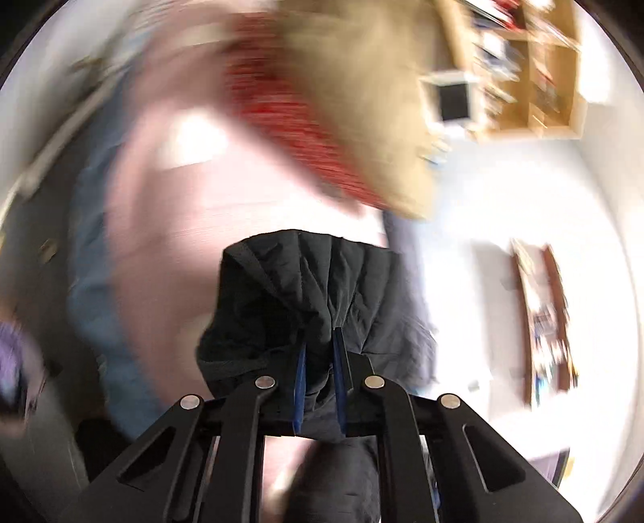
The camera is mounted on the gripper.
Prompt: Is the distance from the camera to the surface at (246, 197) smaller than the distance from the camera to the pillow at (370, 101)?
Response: No.

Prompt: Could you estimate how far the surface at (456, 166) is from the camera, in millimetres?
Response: About 1849 millimetres.

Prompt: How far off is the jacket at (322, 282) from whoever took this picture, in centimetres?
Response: Depth: 13 centimetres.

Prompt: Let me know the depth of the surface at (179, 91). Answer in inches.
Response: Its depth is about 7 inches.

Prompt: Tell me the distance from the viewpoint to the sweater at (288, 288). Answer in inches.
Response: Approximately 5 inches.

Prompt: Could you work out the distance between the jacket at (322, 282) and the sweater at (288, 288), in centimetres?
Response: ~2 centimetres

